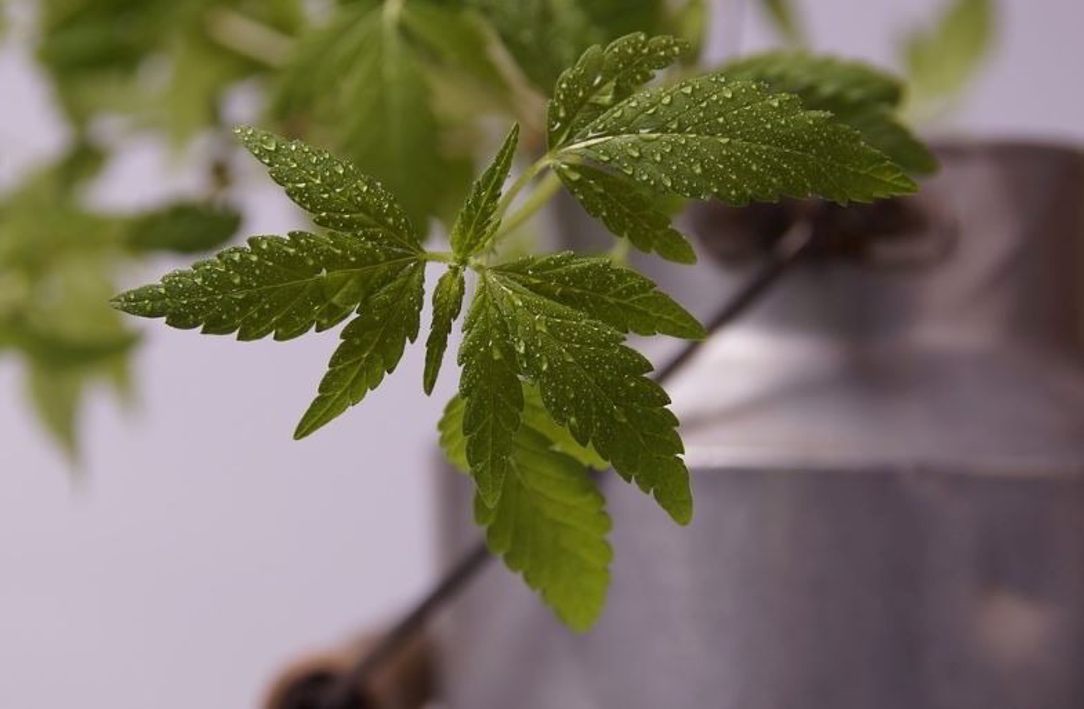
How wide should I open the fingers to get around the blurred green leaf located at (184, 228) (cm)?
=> Approximately 1.4 cm
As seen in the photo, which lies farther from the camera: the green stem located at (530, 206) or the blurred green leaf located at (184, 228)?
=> The blurred green leaf
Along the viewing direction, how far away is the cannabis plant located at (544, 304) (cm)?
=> Approximately 31.5 cm
